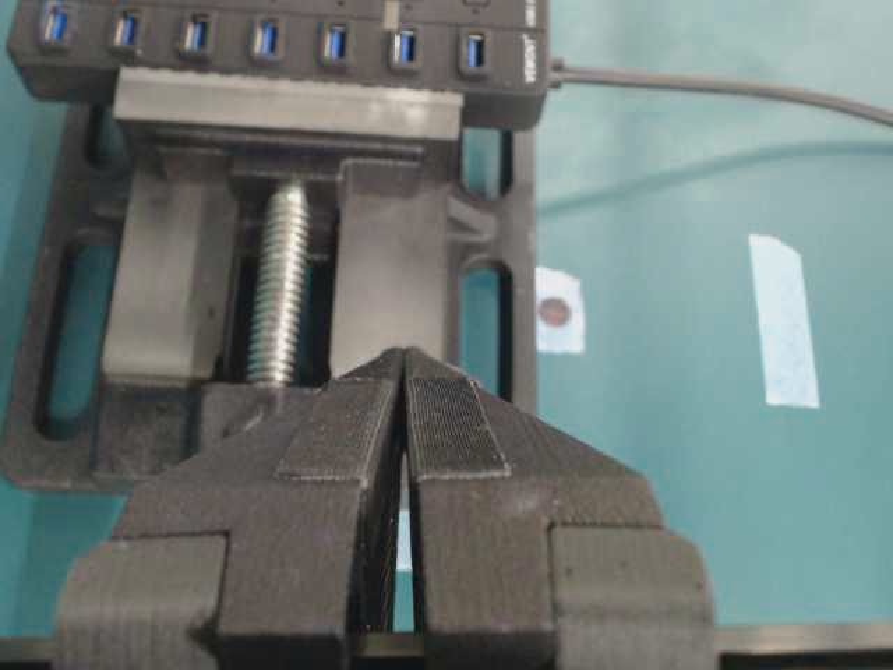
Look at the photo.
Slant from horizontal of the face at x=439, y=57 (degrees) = 7
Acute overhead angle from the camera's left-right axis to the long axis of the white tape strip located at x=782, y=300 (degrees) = 89
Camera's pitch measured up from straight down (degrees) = 21
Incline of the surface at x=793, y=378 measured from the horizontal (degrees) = 0
